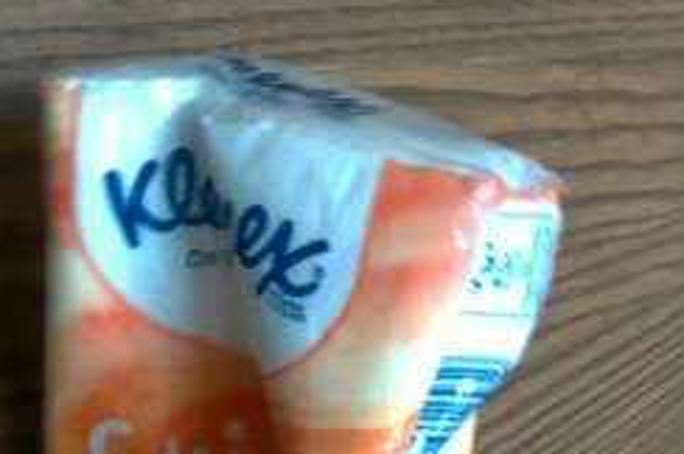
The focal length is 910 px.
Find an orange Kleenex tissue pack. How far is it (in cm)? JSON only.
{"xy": [304, 239], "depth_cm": 8.3}
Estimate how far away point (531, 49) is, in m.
0.21
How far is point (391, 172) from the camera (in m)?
0.08
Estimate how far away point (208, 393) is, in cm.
9.5
